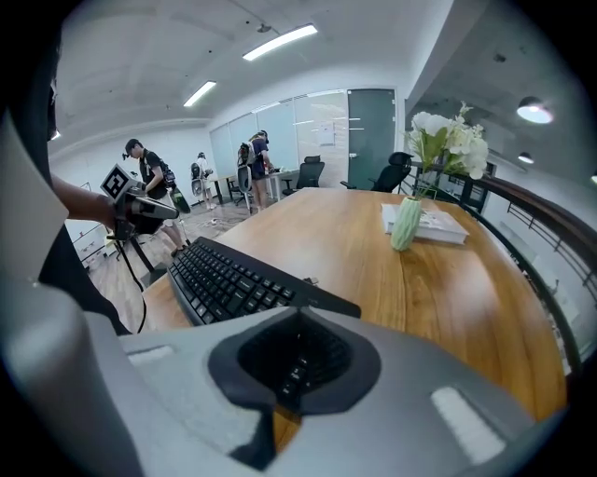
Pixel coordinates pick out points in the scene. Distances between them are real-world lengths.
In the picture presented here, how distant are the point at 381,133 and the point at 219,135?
459.0cm

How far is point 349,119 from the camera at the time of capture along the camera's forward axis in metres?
2.217

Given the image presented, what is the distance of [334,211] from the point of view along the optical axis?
556 millimetres

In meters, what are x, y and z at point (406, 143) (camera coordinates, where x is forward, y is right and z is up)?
(3.547, 3.639, 3.230)

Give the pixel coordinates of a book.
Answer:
(434,225)

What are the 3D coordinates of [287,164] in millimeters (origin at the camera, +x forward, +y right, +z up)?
(3223, -272, 1810)

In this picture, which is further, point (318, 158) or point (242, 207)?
point (242, 207)

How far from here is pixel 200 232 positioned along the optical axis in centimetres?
234.5

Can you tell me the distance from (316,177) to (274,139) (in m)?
1.686

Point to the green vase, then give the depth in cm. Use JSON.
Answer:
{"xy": [406, 224], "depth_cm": 26.5}

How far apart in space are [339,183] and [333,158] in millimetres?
563

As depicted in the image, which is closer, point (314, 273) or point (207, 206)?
point (314, 273)

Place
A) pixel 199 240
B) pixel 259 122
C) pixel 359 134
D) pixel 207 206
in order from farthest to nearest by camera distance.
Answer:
pixel 207 206 > pixel 259 122 > pixel 359 134 > pixel 199 240

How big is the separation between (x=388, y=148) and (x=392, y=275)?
305.7 cm

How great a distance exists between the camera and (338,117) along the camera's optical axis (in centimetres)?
227.0

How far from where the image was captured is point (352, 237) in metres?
0.382

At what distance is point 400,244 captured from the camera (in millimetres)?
294

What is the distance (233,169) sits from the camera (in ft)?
13.093

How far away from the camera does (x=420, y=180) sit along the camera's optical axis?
1.535m
